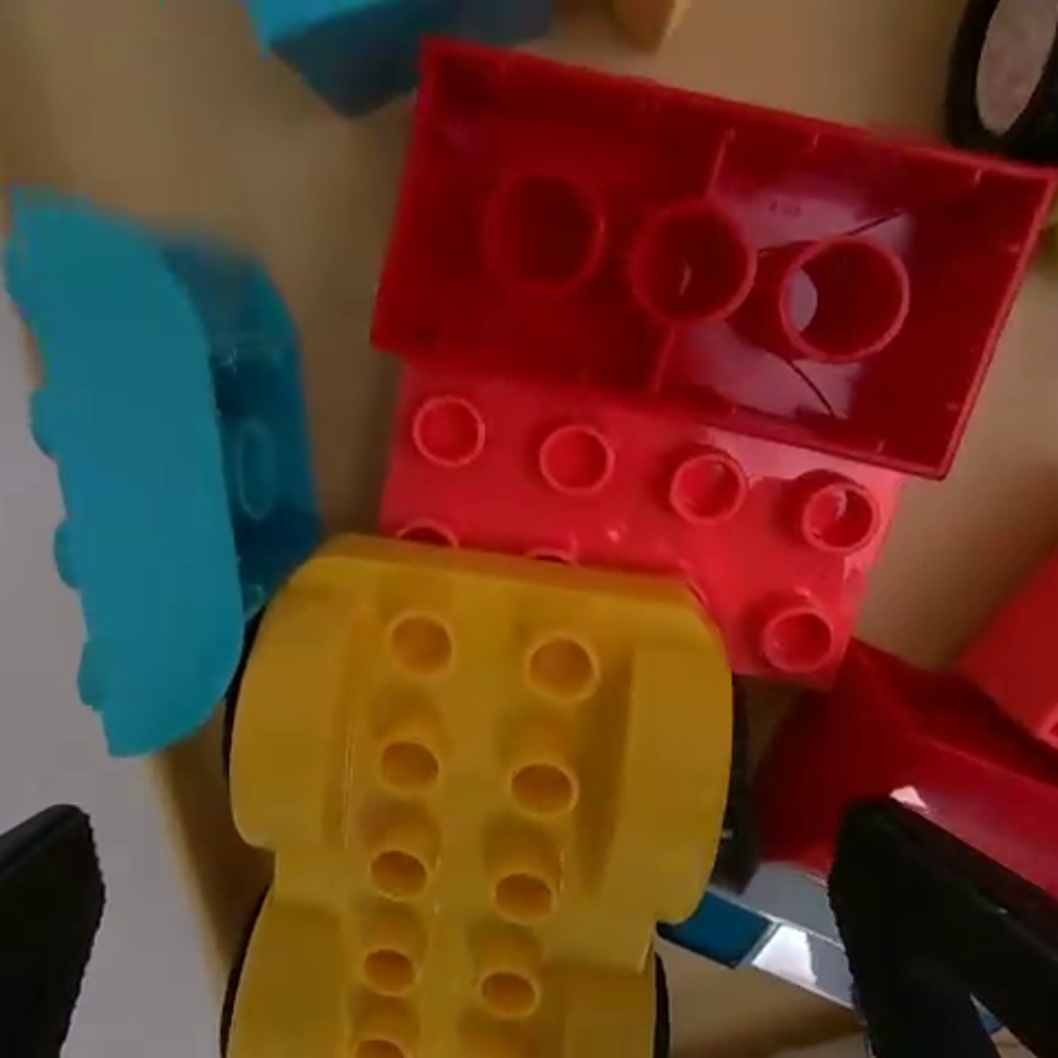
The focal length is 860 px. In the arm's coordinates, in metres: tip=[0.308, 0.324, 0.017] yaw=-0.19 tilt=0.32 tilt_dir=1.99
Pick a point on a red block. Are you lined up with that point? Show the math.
Red block: at (534, 514)
Going straight down, the gripper lands at: (476, 827)
Offset right in the image ≈ 0.006 m
Offset up in the image ≈ 0.035 m
Image right, in the arm's axes = (cos(yaw), sin(yaw)) = (cos(-0.19), sin(-0.19)) = (0.982, -0.189)
Image up, in the arm's axes = (-sin(yaw), cos(yaw)) = (0.189, 0.982)
Move = offset right * image right + offset up * image up = 0.006 * (0.982, -0.189) + 0.035 * (0.189, 0.982) = (0.013, 0.033) m
Target = tip + move = (0.308, 0.324) + (0.013, 0.033) = (0.321, 0.357) m
Distance to move = sqrt(0.013^2 + 0.033^2) = 0.035 m
Lined up (within 0.02 m)? 0.035 >= 0.02, so no
